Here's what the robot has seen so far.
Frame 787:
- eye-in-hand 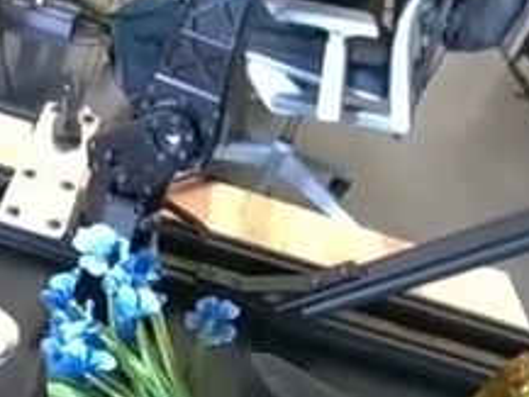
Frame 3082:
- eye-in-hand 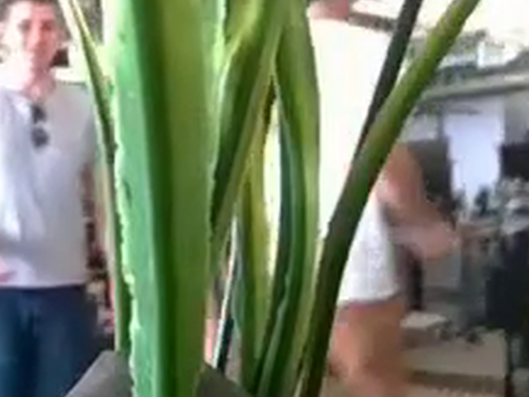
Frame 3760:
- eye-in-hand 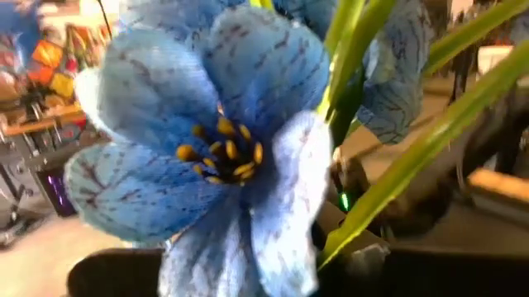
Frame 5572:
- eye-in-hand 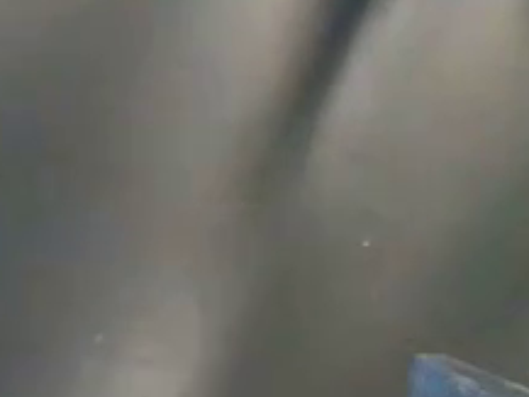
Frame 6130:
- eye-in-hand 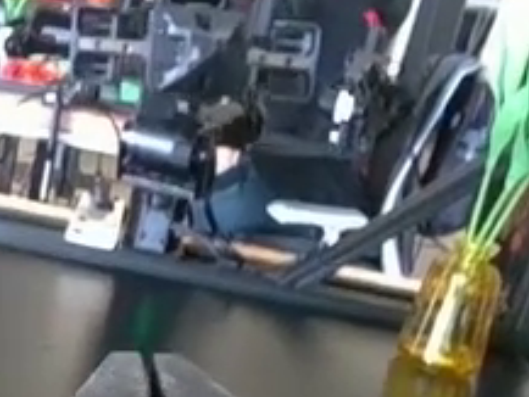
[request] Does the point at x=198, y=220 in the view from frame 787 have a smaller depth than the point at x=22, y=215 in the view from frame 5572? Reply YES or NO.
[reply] NO
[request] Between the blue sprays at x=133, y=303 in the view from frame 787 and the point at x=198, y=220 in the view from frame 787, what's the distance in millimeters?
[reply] approx. 200 millimetres
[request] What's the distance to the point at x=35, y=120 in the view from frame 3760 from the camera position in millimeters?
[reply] approx. 2411 millimetres
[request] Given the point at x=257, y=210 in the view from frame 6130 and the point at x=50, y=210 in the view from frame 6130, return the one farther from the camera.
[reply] the point at x=257, y=210 in the view from frame 6130
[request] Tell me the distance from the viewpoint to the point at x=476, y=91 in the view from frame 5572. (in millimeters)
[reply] approx. 598 millimetres
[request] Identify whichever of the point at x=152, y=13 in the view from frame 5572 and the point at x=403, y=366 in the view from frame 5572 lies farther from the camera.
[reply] the point at x=152, y=13 in the view from frame 5572
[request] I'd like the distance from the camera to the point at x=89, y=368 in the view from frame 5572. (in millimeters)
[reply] approx. 361 millimetres
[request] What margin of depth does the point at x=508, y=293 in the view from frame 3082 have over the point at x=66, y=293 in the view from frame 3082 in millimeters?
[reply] approx. 3043 millimetres
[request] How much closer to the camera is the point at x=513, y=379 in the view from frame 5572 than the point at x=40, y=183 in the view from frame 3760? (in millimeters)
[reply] 1931 millimetres
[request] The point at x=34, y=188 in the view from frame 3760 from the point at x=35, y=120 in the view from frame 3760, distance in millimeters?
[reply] approx. 995 millimetres
